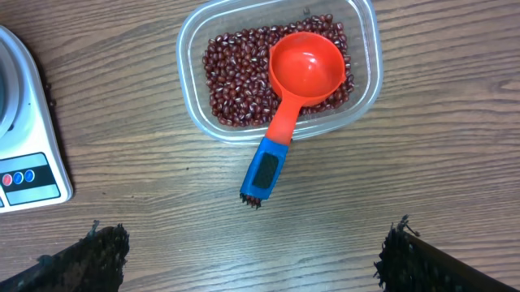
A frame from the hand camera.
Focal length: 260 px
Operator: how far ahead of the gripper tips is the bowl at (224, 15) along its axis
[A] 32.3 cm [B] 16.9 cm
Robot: [B] 16.9 cm
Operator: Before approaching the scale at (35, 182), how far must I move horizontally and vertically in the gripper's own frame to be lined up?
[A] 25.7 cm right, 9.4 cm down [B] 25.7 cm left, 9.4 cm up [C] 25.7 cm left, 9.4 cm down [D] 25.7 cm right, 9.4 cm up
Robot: [C] 25.7 cm left, 9.4 cm down
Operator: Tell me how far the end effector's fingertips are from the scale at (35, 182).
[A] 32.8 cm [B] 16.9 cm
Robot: [A] 32.8 cm
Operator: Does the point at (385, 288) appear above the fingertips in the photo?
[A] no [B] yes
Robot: [A] no
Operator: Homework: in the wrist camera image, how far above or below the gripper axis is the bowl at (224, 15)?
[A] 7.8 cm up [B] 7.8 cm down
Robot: [A] 7.8 cm up
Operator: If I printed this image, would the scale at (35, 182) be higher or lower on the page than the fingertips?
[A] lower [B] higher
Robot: [B] higher
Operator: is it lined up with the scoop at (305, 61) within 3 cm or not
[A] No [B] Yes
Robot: [A] No
